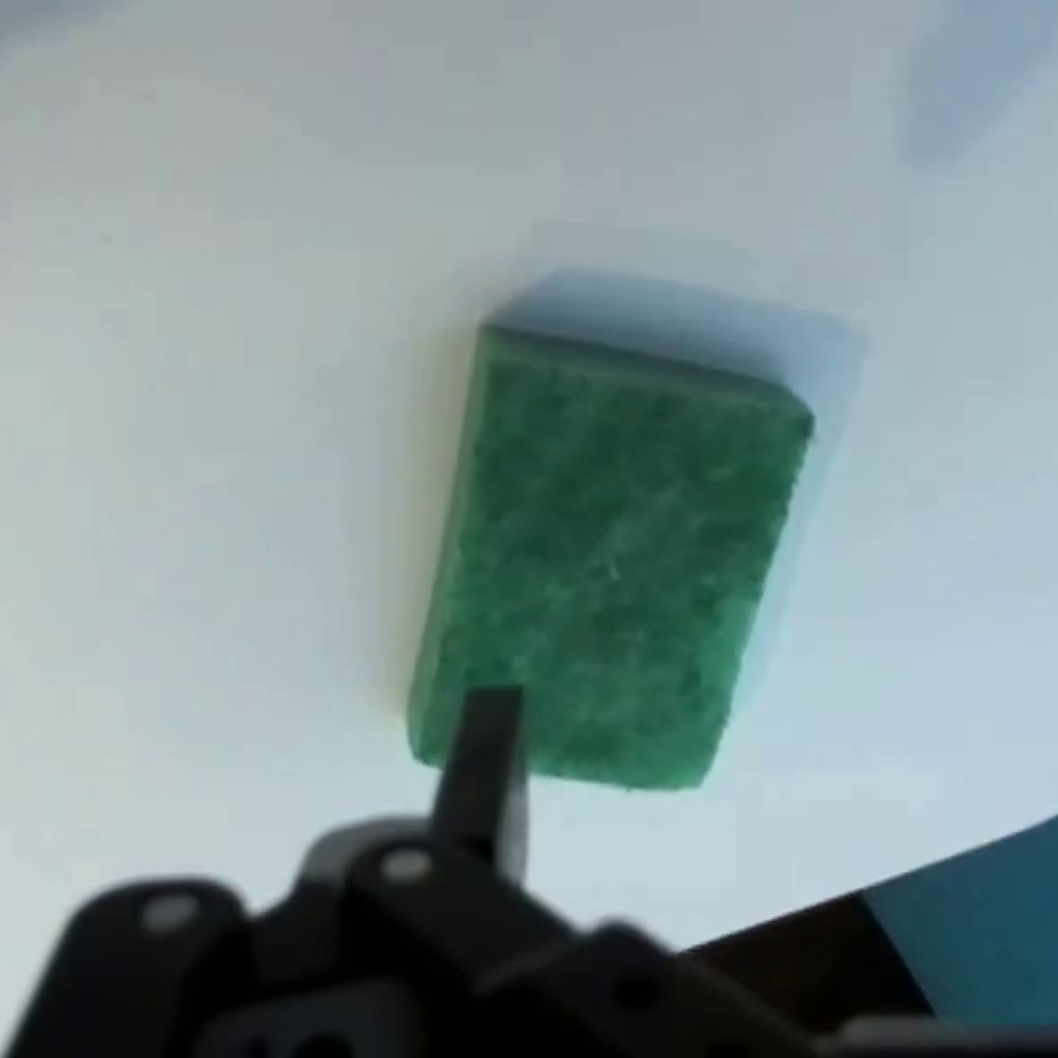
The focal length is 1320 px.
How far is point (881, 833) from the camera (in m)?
0.310
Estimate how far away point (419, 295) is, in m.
0.237
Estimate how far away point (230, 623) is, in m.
0.257
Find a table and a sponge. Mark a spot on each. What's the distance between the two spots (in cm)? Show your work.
Table: at (8, 656), depth: about 25.1 cm
Sponge: at (620, 567), depth: about 24.7 cm
Offset across the image: about 11.7 cm
Depth offset = 25.1 - 24.7 = 0.4 cm
Straight-line distance = sqrt(offset across the image^2 + depth offset^2) = sqrt(11.7^2 + 0.4^2) = 11.7 cm
